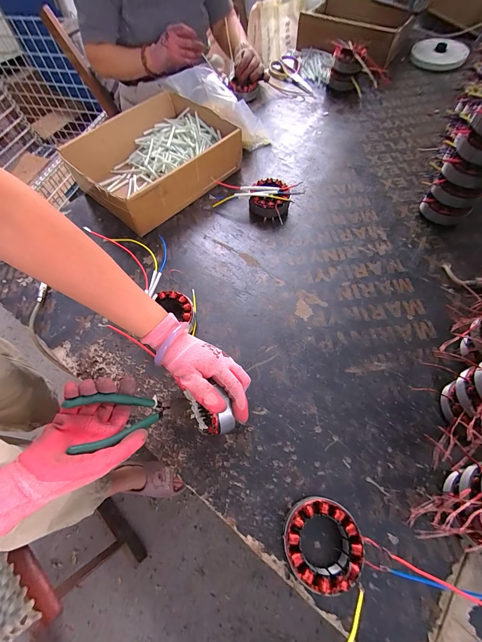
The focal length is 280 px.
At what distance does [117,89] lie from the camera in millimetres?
984

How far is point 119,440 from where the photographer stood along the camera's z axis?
29.7cm

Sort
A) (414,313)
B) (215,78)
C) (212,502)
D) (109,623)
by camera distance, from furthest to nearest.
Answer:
(109,623) → (215,78) → (414,313) → (212,502)

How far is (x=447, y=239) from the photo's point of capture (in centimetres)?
56.0

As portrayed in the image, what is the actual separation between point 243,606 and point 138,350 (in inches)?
30.33

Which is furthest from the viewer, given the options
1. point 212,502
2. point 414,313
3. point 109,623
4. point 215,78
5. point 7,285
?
point 109,623

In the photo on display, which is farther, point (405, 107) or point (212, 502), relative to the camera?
point (405, 107)

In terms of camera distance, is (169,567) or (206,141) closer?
(206,141)

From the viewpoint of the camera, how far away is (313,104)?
80.5 cm

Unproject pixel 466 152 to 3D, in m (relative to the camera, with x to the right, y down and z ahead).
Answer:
(0.378, -0.282, 0.473)

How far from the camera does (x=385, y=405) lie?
16.11 inches

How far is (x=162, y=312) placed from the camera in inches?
14.06

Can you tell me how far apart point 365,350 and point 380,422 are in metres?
0.11

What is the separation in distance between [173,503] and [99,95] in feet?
4.62

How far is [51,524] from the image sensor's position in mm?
493

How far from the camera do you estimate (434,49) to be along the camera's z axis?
90.4 cm

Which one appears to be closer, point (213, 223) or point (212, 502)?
point (212, 502)

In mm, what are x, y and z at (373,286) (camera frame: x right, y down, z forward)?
(244, -62, 512)

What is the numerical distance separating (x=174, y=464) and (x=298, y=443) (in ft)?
0.58

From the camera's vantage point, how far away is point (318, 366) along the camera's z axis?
17.43 inches

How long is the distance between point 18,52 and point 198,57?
100.9 cm

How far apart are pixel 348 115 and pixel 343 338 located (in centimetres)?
68.7

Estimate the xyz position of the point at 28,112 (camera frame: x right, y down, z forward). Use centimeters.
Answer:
(-106.3, -104.2, 140.0)
